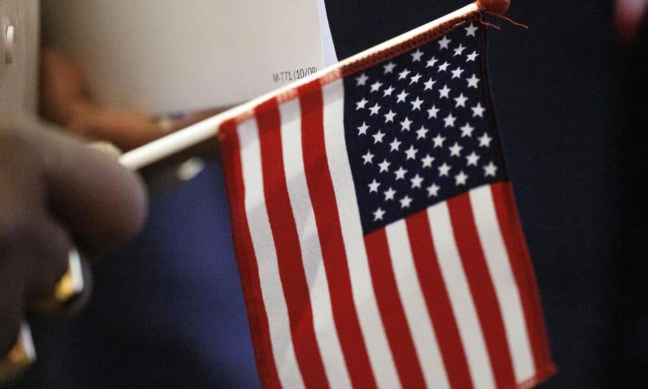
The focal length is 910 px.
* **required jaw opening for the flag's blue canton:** 54 millimetres
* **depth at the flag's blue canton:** 278 millimetres
